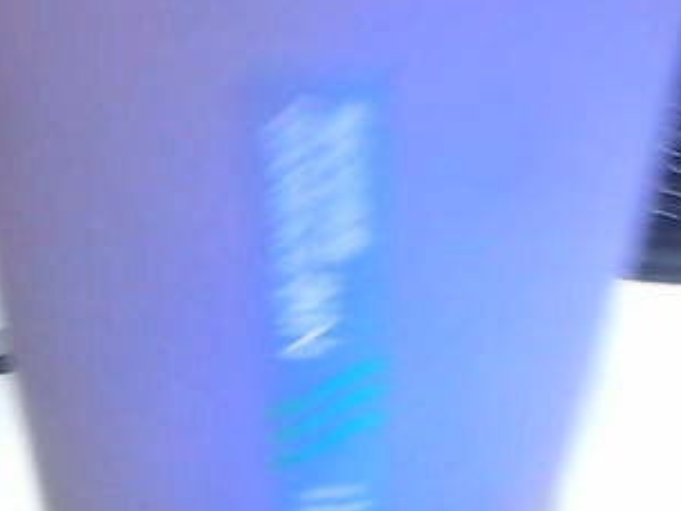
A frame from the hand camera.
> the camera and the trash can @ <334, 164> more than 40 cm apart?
No
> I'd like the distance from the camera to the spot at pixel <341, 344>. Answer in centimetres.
The depth is 21.2 cm.
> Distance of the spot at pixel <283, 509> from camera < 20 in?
Yes
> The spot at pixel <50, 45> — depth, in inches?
Somewhere near 7.3 in.
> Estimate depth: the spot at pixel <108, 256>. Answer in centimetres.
That's 21.2 cm.
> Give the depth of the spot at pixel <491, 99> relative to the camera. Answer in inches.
The spot at pixel <491, 99> sits about 7.0 in away.
